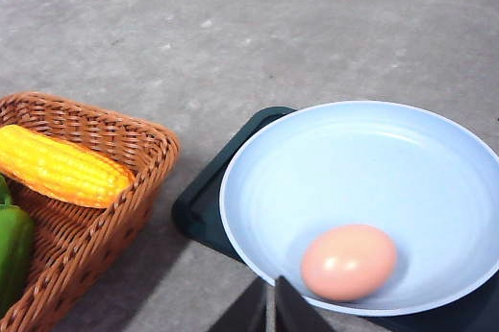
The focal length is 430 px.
Q1. For a two-finger grasp, how wide is the pinkish-tan egg at (x=350, y=263)?
1) 560 mm
2) 55 mm
3) 120 mm
4) 259 mm
A1. 2)

Q2. Measure the pinkish-tan egg at (x=350, y=263) to the yellow corn cob at (x=53, y=165), straight line.
1) 226 mm
2) 1207 mm
3) 395 mm
4) 690 mm
A2. 1)

Q3. i need the depth for the brown wicker basket at (x=135, y=206)
1) 428 mm
2) 275 mm
A3. 2)

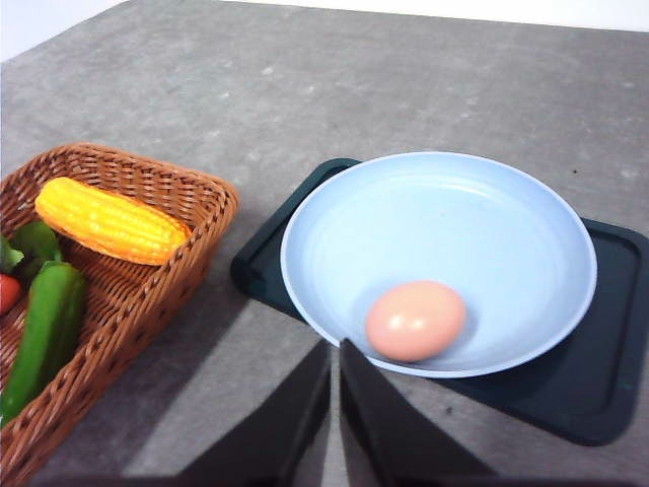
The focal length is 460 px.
Q4. Measure the pinkish-tan egg at (x=415, y=321) to the flat black tray at (x=597, y=386), straight line.
1) 106 mm
2) 52 mm
3) 219 mm
4) 25 mm
A4. 1)

Q5. i need the depth for the flat black tray at (x=597, y=386)
1) 252 mm
2) 141 mm
3) 806 mm
4) 450 mm
A5. 1)

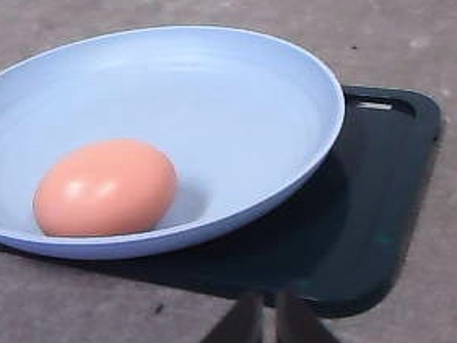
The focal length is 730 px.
Q6. i need the depth for the egg at (x=106, y=187)
1) 166 mm
2) 289 mm
A6. 2)

